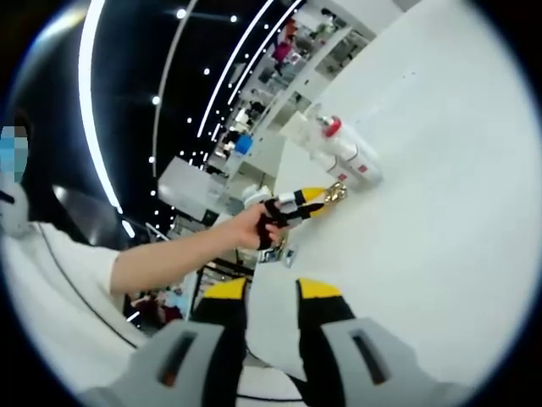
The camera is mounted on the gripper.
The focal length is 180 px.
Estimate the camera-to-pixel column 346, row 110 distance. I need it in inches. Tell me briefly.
It's roughly 19.8 in from the lens.
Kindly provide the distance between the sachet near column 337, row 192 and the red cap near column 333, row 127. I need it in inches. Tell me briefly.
Just about 6.0 in.
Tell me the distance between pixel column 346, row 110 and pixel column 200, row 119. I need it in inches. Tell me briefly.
Approximately 209.5 in.
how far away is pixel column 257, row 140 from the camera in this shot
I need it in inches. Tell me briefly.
It's roughly 110.1 in from the lens.
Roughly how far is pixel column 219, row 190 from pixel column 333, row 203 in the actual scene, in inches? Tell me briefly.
Around 154.4 in.
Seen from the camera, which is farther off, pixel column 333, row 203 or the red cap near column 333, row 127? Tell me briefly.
It would be pixel column 333, row 203.
